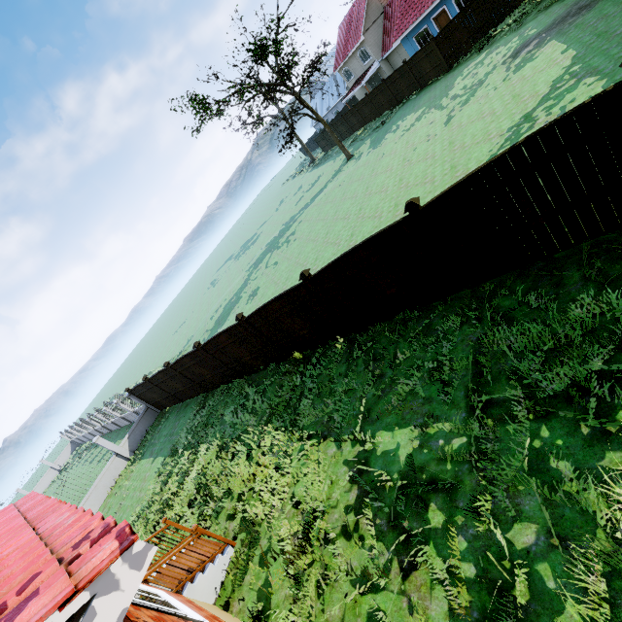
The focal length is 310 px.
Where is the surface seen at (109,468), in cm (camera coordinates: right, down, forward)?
(-1127, 882, 1738)

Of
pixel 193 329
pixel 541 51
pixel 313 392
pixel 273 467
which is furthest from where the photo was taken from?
pixel 193 329

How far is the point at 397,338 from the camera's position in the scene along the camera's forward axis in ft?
25.5

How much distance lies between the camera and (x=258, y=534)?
7.04 metres

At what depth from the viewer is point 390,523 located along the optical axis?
504 centimetres

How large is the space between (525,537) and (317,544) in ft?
11.6

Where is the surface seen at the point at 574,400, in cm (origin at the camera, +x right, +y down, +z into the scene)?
(360, 123, 424)

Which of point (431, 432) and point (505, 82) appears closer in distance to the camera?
point (431, 432)

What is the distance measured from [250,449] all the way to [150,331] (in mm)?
77995

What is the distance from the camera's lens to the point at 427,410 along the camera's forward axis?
19.4 feet

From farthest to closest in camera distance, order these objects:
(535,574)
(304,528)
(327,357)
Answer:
(327,357) → (304,528) → (535,574)

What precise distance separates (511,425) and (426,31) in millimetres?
34535

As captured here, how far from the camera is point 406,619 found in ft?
13.5

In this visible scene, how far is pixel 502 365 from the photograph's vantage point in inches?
212

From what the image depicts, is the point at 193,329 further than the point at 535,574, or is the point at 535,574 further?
the point at 193,329

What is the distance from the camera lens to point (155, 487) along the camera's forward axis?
12930mm

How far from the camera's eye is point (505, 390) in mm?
5090

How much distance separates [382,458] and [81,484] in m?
27.3

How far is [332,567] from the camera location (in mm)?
5297

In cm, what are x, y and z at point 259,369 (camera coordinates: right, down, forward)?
(-211, 239, 1264)

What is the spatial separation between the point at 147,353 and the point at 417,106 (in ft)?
162

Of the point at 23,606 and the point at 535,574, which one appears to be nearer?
the point at 23,606

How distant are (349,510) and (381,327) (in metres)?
4.49
